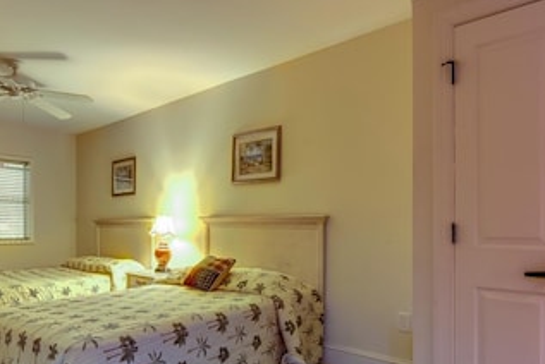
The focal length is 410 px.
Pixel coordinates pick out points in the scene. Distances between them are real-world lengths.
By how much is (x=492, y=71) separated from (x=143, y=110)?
399 cm

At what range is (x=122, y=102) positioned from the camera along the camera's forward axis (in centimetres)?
466

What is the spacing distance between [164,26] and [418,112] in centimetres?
186

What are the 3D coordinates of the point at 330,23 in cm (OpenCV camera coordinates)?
(40, -107, 301)

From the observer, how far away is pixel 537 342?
1.70 m

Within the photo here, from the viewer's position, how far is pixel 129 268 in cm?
448

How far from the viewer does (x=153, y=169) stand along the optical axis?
483 cm

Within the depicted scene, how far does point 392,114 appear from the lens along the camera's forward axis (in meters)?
3.02

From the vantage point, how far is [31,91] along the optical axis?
342cm

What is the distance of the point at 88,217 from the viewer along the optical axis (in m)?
5.71

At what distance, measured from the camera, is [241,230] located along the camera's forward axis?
376cm

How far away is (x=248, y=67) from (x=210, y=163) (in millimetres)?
1011

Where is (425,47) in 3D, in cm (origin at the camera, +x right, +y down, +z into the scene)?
(75, -65, 214)

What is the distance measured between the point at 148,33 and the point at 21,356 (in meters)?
2.26

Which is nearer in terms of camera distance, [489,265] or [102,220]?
[489,265]

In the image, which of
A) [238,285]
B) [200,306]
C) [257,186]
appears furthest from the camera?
[257,186]

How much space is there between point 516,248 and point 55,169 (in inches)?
226

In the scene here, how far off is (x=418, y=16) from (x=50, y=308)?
265 cm

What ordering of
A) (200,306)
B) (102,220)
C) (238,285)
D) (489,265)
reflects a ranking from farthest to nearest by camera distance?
(102,220)
(238,285)
(200,306)
(489,265)

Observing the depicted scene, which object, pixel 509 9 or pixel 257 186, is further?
pixel 257 186

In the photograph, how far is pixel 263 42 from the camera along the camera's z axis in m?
3.27

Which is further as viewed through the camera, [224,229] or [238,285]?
[224,229]

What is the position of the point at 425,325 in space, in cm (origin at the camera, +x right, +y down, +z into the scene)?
(76, 72, 200)
